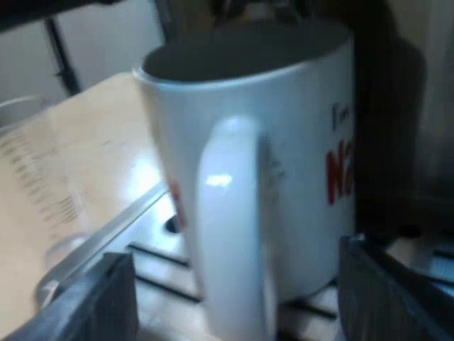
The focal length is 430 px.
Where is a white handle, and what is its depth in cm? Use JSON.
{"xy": [229, 241], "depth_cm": 11.4}
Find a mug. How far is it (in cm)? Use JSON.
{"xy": [250, 101], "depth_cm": 13.2}
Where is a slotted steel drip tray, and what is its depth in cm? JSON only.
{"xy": [172, 315], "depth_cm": 18.3}
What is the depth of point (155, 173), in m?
0.406
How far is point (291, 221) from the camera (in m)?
0.157
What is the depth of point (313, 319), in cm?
16.9
